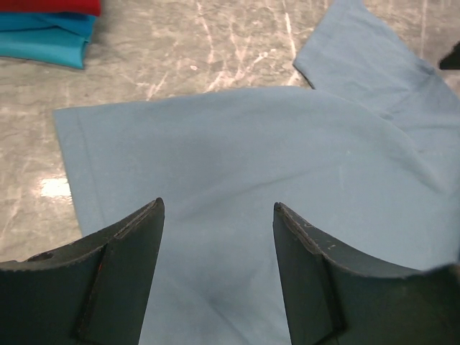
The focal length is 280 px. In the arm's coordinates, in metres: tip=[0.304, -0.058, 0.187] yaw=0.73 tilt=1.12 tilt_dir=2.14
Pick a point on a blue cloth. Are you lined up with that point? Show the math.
Blue cloth: at (47, 37)
Going straight down, the gripper lands at: (174, 221)
Gap right in the picture ≈ -0.141 m
Gap up in the picture ≈ 0.177 m
Picture right, in the arm's axes = (cos(yaw), sin(yaw)) = (cos(0.73), sin(0.73)) = (0.745, 0.667)
Picture up, in the arm's axes = (-sin(yaw), cos(yaw)) = (-0.667, 0.745)
Move = gap right · picture right + gap up · picture up = -0.141 · (0.745, 0.667) + 0.177 · (-0.667, 0.745) = (-0.223, 0.038) m
New position = tip + move = (0.304, -0.058) + (-0.223, 0.038) = (0.081, -0.020) m
Distance to move = √((-0.223)² + 0.038²) = 0.226 m
Lined up (within 0.02 m)? 0.226 ≥ 0.02, so no
